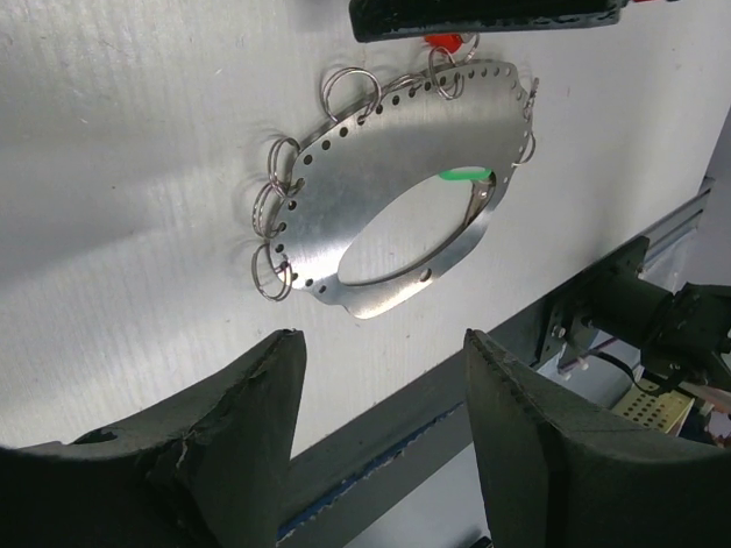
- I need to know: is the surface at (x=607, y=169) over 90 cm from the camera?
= No
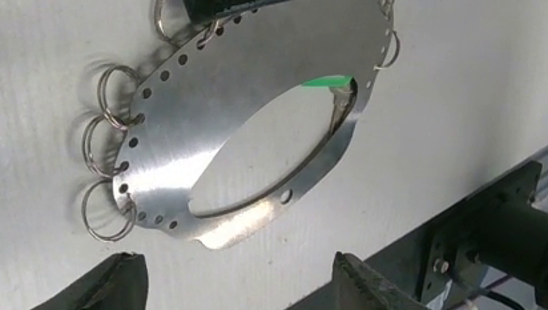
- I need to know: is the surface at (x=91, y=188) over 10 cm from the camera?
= Yes
